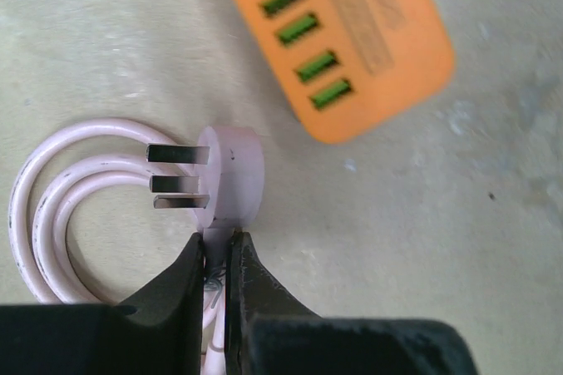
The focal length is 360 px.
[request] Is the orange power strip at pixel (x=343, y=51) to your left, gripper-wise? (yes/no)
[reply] No.
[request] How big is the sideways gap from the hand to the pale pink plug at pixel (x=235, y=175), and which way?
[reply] Roughly 0.5 centimeters to the right for the pale pink plug at pixel (x=235, y=175).
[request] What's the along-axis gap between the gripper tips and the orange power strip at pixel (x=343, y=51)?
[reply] Still 1.8 centimeters.
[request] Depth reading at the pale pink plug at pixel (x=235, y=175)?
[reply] Depth: 12.2 centimeters.
